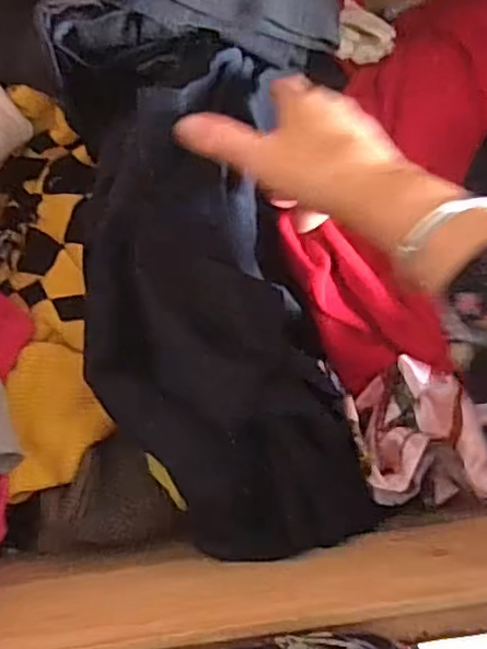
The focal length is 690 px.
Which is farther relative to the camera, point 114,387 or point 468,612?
point 114,387

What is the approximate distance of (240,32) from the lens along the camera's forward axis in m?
0.47

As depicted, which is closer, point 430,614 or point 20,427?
point 430,614

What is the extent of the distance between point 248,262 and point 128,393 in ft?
0.46

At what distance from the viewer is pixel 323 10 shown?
48.3cm

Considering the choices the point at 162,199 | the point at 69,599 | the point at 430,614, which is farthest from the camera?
the point at 162,199

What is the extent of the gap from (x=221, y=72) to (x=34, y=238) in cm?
19.9

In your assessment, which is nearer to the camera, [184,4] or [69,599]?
[69,599]

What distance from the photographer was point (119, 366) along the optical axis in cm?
44.2

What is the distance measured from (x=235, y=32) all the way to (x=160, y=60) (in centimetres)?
7.0

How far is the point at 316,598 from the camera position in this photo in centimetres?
34.1

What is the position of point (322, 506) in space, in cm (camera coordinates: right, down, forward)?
(4.9, 11.2, 43.7)

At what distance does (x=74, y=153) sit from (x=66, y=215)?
5.6 centimetres

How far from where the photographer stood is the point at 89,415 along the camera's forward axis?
0.48 meters

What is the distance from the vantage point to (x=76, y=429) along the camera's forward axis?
0.48 meters

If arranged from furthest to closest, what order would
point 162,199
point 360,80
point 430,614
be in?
point 360,80 > point 162,199 > point 430,614

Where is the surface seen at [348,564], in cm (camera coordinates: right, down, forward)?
(5.8, 13.3, 39.5)

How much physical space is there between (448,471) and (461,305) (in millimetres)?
189

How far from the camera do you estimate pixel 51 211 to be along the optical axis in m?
0.55

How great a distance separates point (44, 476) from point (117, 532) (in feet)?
0.21

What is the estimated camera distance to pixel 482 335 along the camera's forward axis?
0.33 meters

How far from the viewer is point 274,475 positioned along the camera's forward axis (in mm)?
417

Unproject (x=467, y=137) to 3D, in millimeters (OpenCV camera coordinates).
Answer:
(168, -141, 518)
